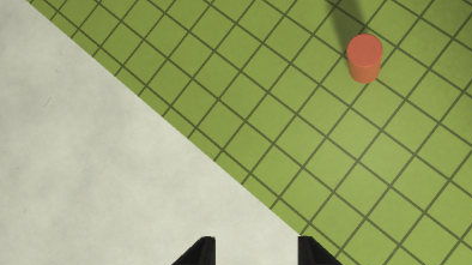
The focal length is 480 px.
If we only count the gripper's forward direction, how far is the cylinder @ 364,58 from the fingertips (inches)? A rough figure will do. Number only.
6

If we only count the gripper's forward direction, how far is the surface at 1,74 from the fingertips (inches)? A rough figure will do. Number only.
11

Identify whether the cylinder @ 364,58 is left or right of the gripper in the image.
right

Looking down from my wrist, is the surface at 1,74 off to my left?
yes

